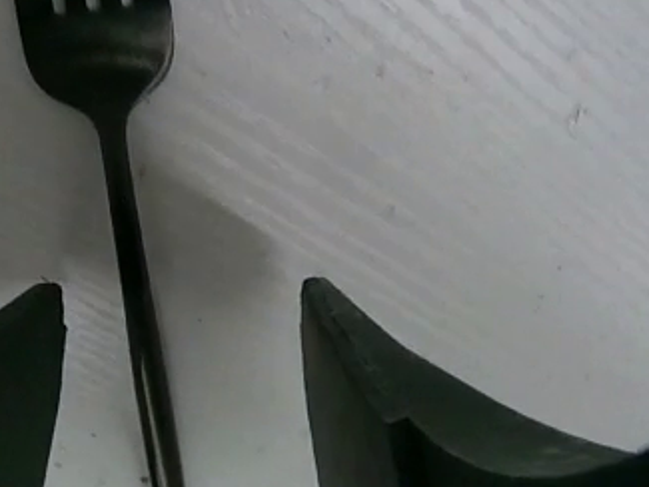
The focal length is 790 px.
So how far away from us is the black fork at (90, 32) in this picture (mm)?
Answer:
131 mm
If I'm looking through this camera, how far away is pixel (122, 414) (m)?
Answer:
0.168 m
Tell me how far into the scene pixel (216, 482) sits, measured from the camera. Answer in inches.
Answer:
7.2 in
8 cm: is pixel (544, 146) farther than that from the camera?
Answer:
yes
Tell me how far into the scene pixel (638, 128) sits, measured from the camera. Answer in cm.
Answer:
17.3 cm
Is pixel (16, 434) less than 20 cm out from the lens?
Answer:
yes
